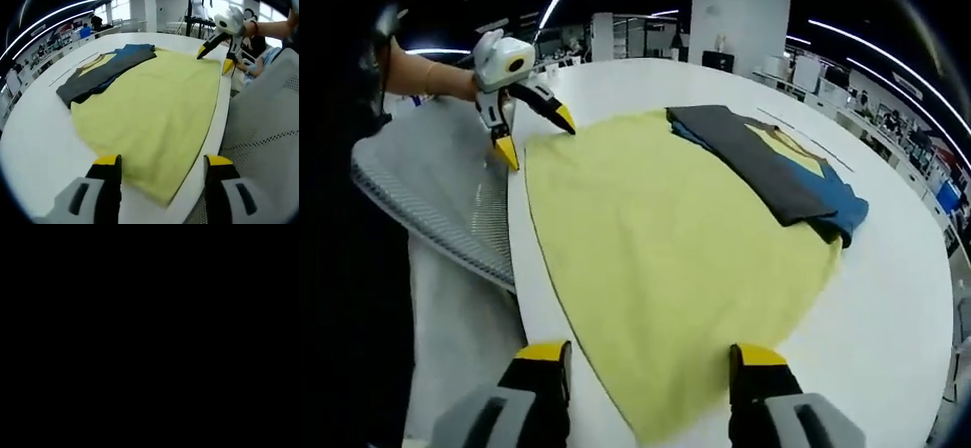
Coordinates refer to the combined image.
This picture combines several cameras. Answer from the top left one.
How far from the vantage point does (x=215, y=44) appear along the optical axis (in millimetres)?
244

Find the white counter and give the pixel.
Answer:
[36, 138]

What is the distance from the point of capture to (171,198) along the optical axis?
92mm

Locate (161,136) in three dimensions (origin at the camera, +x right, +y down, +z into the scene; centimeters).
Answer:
(1.6, 3.2, 14.4)

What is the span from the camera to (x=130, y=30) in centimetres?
219.9

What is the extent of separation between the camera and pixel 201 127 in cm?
14.6

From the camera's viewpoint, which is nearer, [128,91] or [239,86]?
[128,91]

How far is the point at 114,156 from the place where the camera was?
0.102m

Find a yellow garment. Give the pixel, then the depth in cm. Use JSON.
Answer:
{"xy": [152, 105], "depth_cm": 18.1}

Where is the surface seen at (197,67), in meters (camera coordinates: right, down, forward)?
(0.128, -0.123, 0.260)

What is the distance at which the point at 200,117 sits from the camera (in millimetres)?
157

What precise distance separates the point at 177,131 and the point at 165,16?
5.338m

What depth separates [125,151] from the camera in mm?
134

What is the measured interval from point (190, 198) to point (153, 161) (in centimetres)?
6.5

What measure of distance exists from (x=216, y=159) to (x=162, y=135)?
3.01 inches

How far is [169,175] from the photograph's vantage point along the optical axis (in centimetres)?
10.9

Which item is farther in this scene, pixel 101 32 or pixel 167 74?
pixel 101 32

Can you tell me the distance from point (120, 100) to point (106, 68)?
0.162 m

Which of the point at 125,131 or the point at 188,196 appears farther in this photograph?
the point at 125,131
